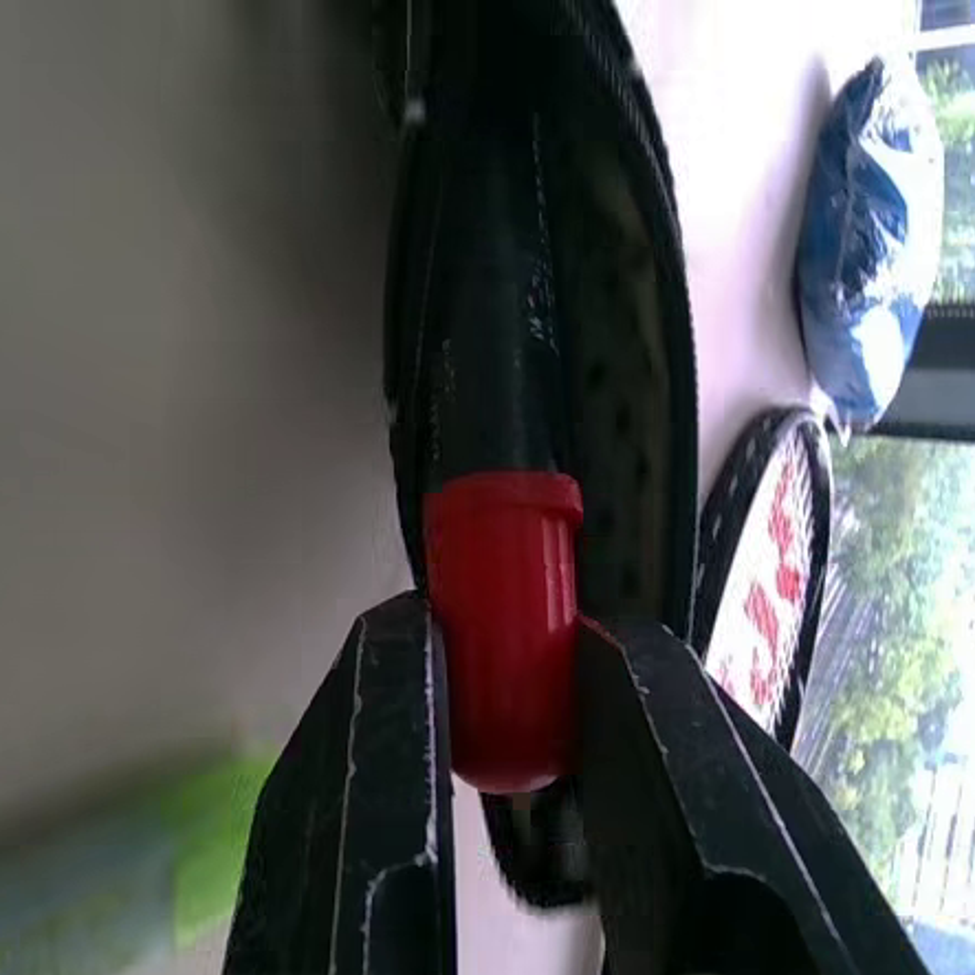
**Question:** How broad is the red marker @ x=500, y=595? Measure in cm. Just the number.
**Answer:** 1.6

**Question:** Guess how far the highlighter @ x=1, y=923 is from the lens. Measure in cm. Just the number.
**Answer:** 11.1

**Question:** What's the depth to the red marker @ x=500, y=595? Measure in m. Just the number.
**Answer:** 0.092

